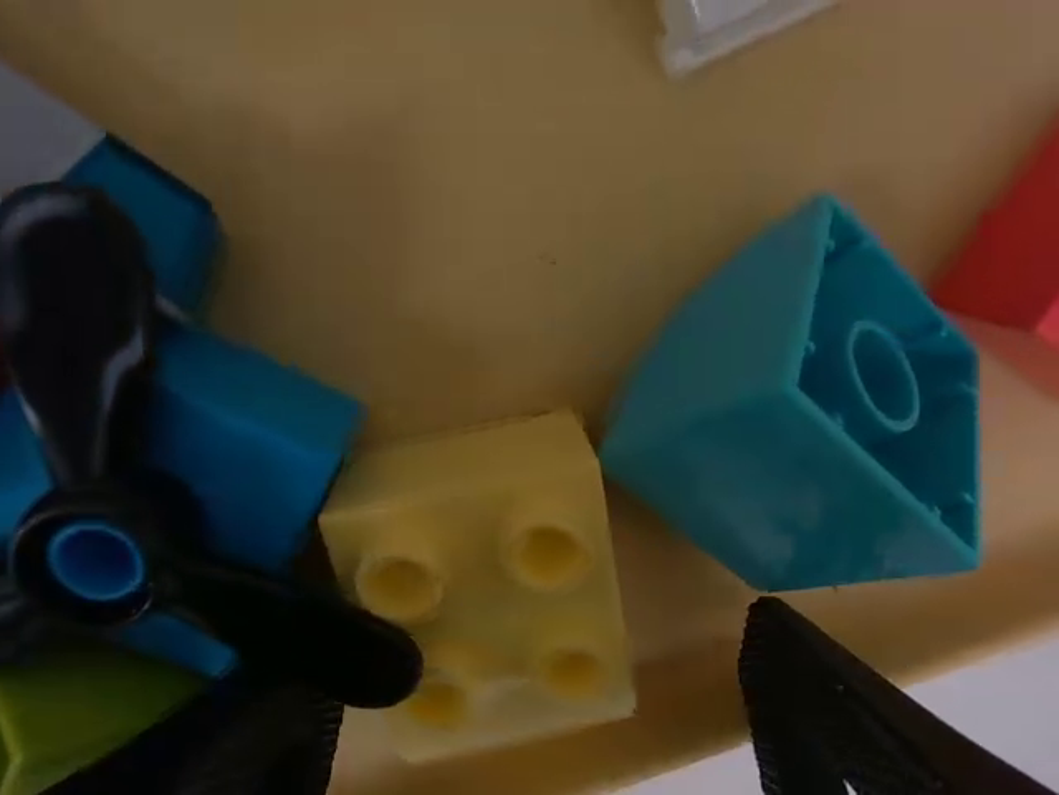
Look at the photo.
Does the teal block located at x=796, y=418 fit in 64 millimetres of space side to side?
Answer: yes
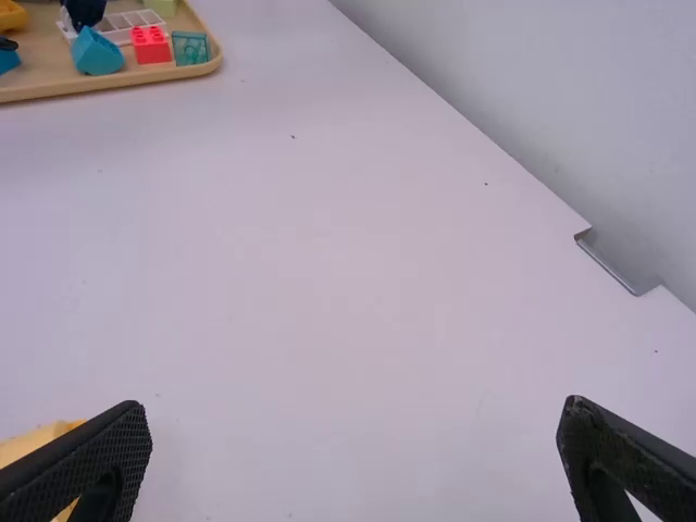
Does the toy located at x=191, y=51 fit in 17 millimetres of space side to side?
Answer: no
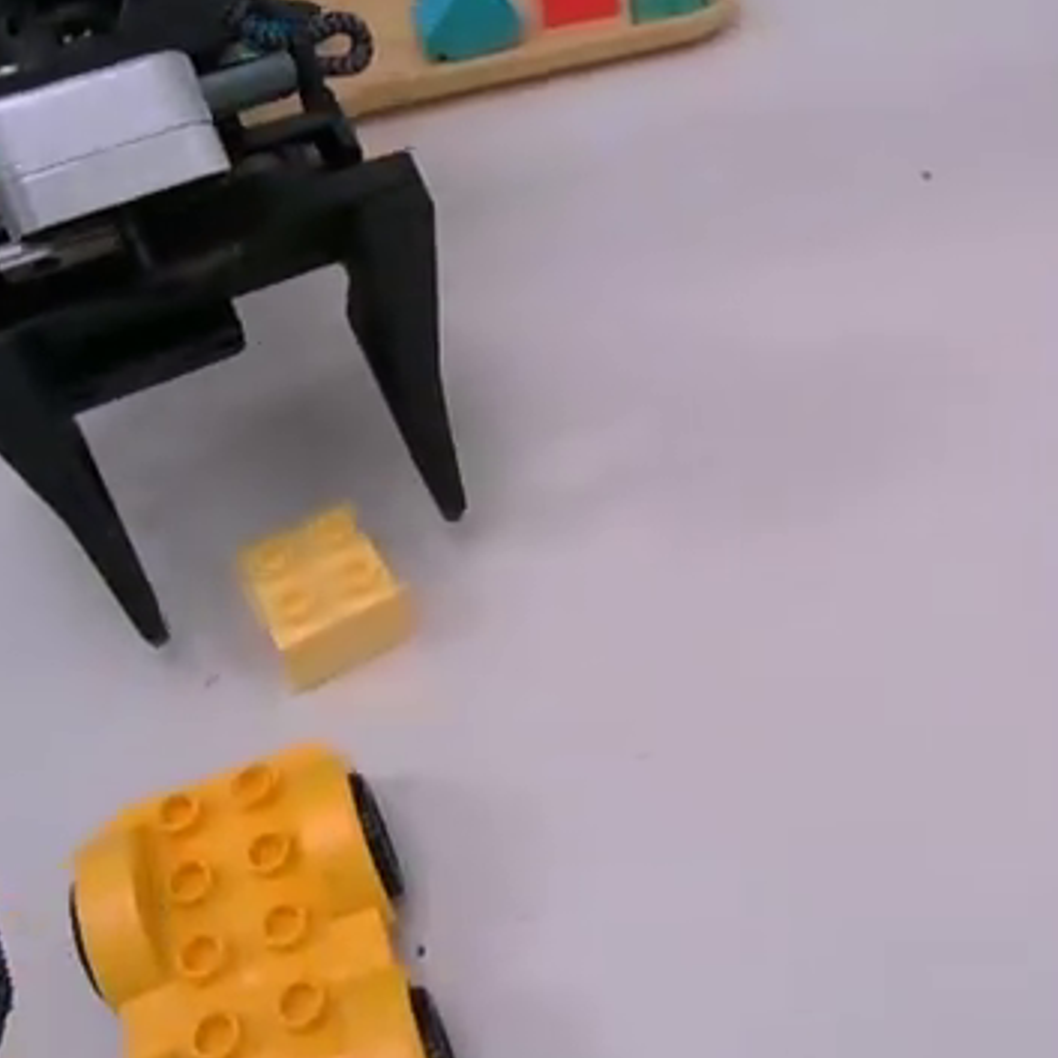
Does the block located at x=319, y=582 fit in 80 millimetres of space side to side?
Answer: yes
